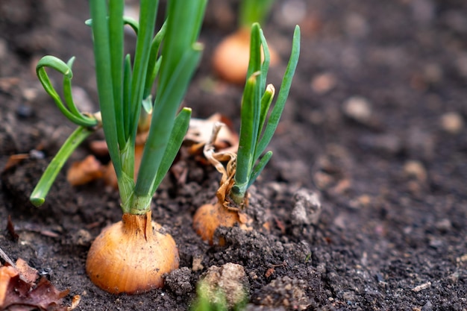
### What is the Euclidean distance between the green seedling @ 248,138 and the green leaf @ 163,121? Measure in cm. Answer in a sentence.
Between the green seedling @ 248,138 and the green leaf @ 163,121, the distance is 5.5 centimetres.

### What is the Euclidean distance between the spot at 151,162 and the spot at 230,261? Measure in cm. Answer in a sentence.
Between the spot at 151,162 and the spot at 230,261, the distance is 7.8 centimetres.

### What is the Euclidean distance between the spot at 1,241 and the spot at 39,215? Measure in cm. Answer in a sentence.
Between the spot at 1,241 and the spot at 39,215, the distance is 3.9 centimetres.

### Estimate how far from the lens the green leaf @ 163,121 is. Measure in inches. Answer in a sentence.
The distance from the camera to the green leaf @ 163,121 is 13.9 inches.

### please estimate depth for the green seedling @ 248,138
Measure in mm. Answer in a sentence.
From where the picture was taken, the green seedling @ 248,138 is about 387 millimetres away.

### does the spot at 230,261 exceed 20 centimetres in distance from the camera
Yes.

